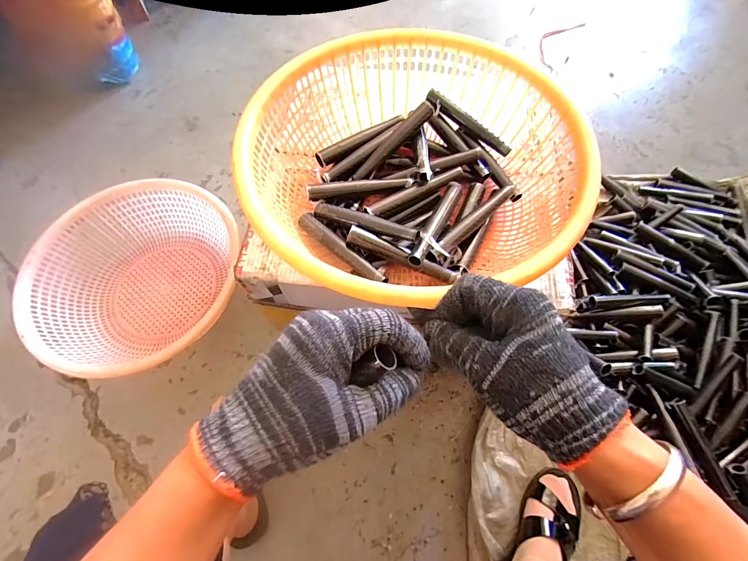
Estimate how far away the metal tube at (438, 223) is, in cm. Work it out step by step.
Edge pixels: (457, 182), (418, 265)
Actual size ≈ 11.7 cm
Size in pixels = √((457 - 418)² + (265 - 182)²) = 92 px
Focal length ≈ 350 px
Depth = focal length · actual size / size in pixels = 350 · 11.7 / 92 = 44.5 cm
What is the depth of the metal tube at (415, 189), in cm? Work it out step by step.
Edge pixels: (367, 212), (463, 172)
Actual size ≈ 14.0 cm
Size in pixels = √((463 - 367)² + (212 - 172)²) = 104 px
Depth = focal length · actual size / size in pixels = 350 · 14.0 / 104 = 47.1 cm
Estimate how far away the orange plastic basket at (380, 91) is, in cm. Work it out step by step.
Edge pixels: (232, 171), (602, 171)
Actual size ≈ 48.2 cm
Size in pixels = 602 - 232 = 370 px
Depth = focal length · actual size / size in pixels = 350 · 48.2 / 370 = 45.6 cm
